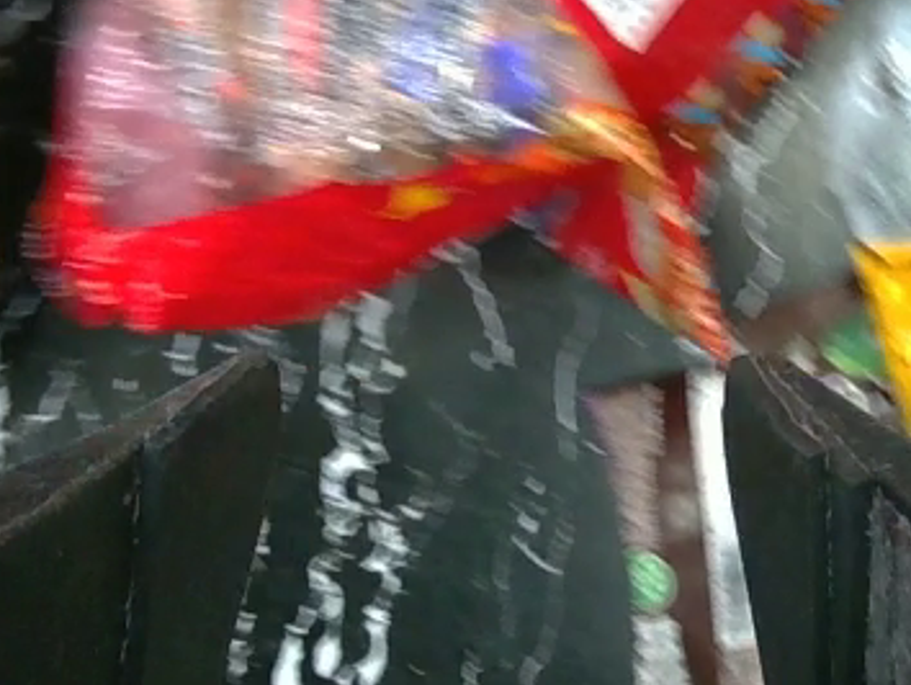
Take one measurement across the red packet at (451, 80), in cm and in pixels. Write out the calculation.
Actual size: about 19.9 cm
Endpoints: (66, 59), (763, 97)
Size in pixels = sqrt((763 - 66)^2 + (97 - 59)^2) = 698 px
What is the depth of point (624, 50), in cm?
26.1
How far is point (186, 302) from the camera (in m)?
0.270
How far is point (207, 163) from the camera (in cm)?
25.0
